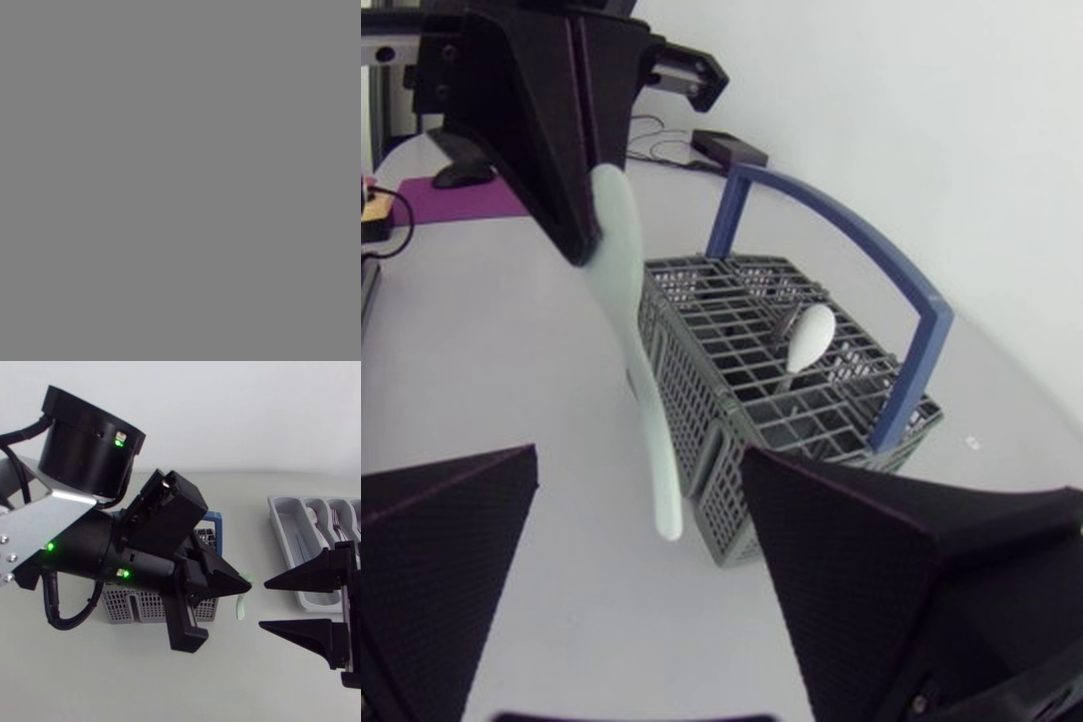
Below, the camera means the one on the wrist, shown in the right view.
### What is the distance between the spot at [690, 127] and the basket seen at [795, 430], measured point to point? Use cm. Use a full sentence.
The Euclidean distance from the spot at [690, 127] to the basket seen at [795, 430] measures 159.9 centimetres.

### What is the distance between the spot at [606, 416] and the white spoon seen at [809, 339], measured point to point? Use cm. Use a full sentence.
The Euclidean distance from the spot at [606, 416] to the white spoon seen at [809, 339] measures 19.8 centimetres.

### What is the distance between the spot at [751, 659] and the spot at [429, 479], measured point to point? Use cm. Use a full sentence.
The Euclidean distance from the spot at [751, 659] to the spot at [429, 479] measures 26.2 centimetres.

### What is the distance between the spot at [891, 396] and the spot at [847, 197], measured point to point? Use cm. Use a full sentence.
The Euclidean distance from the spot at [891, 396] to the spot at [847, 197] measures 84.6 centimetres.

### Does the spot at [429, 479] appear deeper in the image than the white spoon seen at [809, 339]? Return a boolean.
False

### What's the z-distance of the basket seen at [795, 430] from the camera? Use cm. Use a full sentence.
From where the picture was taken, the basket seen at [795, 430] is about 25.0 centimetres away.

